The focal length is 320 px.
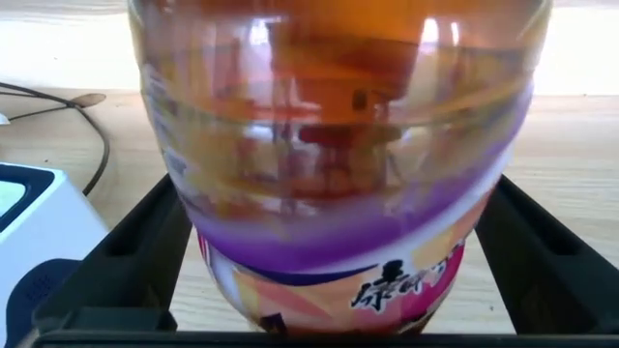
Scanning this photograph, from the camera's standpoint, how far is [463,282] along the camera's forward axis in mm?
204

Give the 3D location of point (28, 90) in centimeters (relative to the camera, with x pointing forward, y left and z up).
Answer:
(46.6, 40.9, 12.5)

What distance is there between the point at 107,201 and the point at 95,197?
17 millimetres

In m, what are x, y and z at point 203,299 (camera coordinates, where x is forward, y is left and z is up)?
(0.204, 0.067, -0.079)

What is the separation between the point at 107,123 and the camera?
0.40m

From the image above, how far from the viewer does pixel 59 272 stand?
0.632ft

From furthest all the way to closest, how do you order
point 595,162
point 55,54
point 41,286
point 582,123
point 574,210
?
point 55,54 → point 582,123 → point 595,162 → point 574,210 → point 41,286

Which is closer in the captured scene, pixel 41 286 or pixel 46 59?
pixel 41 286

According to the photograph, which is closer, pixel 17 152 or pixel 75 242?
pixel 75 242

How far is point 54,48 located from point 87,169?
255 mm

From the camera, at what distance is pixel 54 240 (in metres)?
0.19

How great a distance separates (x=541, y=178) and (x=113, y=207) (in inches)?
14.63

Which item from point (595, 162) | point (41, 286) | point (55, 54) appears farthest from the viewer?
point (55, 54)

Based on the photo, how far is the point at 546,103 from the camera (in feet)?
1.21

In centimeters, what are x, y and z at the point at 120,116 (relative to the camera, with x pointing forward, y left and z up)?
(40.6, 23.9, 7.5)

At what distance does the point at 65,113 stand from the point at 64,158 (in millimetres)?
122

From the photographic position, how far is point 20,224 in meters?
0.17

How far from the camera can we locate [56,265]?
191 millimetres

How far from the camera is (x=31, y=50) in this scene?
0.46 metres

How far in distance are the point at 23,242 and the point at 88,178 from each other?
0.15m

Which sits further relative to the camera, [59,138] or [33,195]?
[59,138]

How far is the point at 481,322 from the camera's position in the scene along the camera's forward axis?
186mm

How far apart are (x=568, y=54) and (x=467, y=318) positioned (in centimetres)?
34.4
